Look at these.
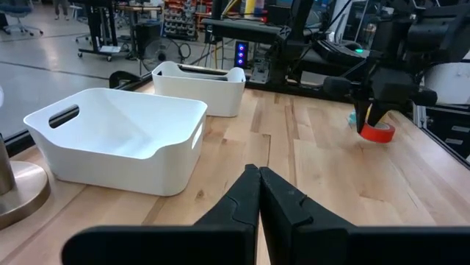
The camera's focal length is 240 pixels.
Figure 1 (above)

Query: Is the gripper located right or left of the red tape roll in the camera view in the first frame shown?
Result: left
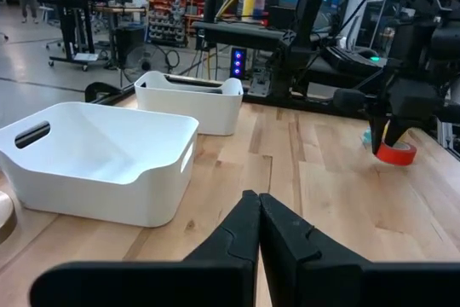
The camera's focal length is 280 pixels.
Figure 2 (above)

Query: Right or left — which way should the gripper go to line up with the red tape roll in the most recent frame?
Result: right
